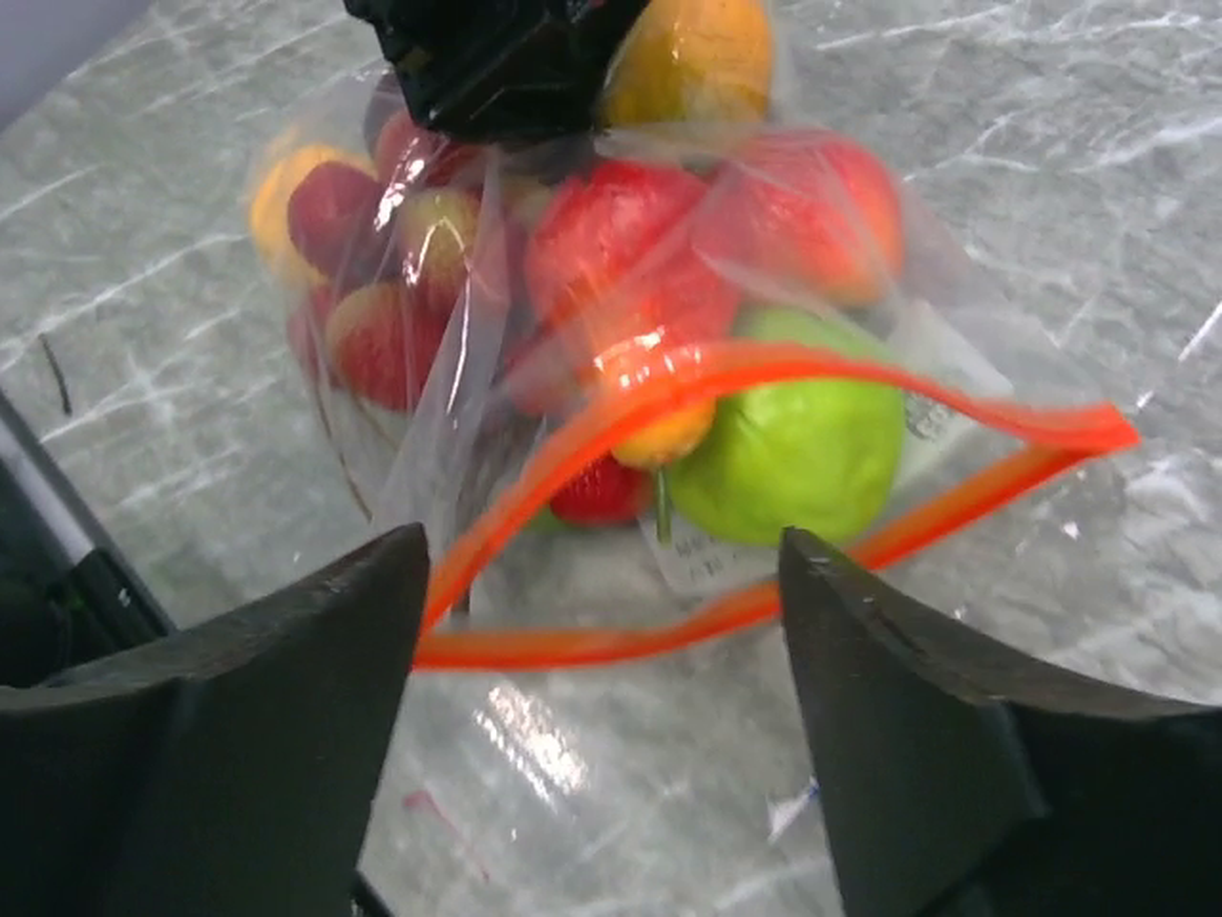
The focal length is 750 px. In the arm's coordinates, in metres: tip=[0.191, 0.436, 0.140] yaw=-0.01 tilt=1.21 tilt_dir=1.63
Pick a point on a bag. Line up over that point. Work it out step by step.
Bag: at (625, 352)
Where the gripper would land: (676, 620)
Error right in the picture ≈ 0.002 m
Error up in the picture ≈ 0.050 m
Picture right, in the arm's axes = (cos(yaw), sin(yaw)) = (cos(-0.01), sin(-0.01)) = (1.000, -0.010)
Picture up, in the arm's axes = (-sin(yaw), cos(yaw)) = (0.010, 1.000)
Move = error right × picture right + error up × picture up = 0.002 × (1.000, -0.010) + 0.050 × (0.010, 1.000) = (0.003, 0.050) m
Goal = tip + move = (0.191, 0.436) + (0.003, 0.050) = (0.194, 0.486) m
Distance to move = √(0.003² + 0.050²) = 0.050 m
Lined up before moving (within 0.02 m)? 0.050 ≥ 0.02, so no
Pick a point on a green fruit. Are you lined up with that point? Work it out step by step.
Green fruit: at (795, 453)
Where the gripper would land: (676, 620)
Error right in the picture ≈ 0.042 m
Error up in the picture ≈ 0.035 m
Picture right, in the arm's axes = (cos(yaw), sin(yaw)) = (cos(-0.01), sin(-0.01)) = (1.000, -0.010)
Picture up, in the arm's axes = (-sin(yaw), cos(yaw)) = (0.010, 1.000)
Move = error right × picture right + error up × picture up = 0.042 × (1.000, -0.010) + 0.035 × (0.010, 1.000) = (0.042, 0.035) m
Goal = tip + move = (0.191, 0.436) + (0.042, 0.035) = (0.233, 0.471) m
Distance to move = √(0.042² + 0.035²) = 0.055 m
Lined up (within 0.02 m)? 0.055 ≥ 0.02, so no
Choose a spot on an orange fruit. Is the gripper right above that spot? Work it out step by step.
Orange fruit: at (694, 62)
Where the gripper would land: (676, 620)
Error right in the picture ≈ 0.017 m
Error up in the picture ≈ 0.184 m
Picture right, in the arm's axes = (cos(yaw), sin(yaw)) = (cos(-0.01), sin(-0.01)) = (1.000, -0.010)
Picture up, in the arm's axes = (-sin(yaw), cos(yaw)) = (0.010, 1.000)
Move = error right × picture right + error up × picture up = 0.017 × (1.000, -0.010) + 0.184 × (0.010, 1.000) = (0.019, 0.184) m
Goal = tip + move = (0.191, 0.436) + (0.019, 0.184) = (0.210, 0.620) m
Distance to move = √(0.019² + 0.184²) = 0.185 m
Lined up (within 0.02 m)? 0.185 ≥ 0.02, so no
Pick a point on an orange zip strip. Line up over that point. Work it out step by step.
Orange zip strip: at (739, 367)
Where the gripper would land: (676, 620)
Error right in the picture ≈ 0.029 m
Error up in the picture ≈ 0.045 m
Picture right, in the arm's axes = (cos(yaw), sin(yaw)) = (cos(-0.01), sin(-0.01)) = (1.000, -0.010)
Picture up, in the arm's axes = (-sin(yaw), cos(yaw)) = (0.010, 1.000)
Move = error right × picture right + error up × picture up = 0.029 × (1.000, -0.010) + 0.045 × (0.010, 1.000) = (0.029, 0.045) m
Goal = tip + move = (0.191, 0.436) + (0.029, 0.045) = (0.220, 0.481) m
Distance to move = √(0.029² + 0.045²) = 0.054 m
Lined up before moving (within 0.02 m)? 0.054 ≥ 0.02, so no
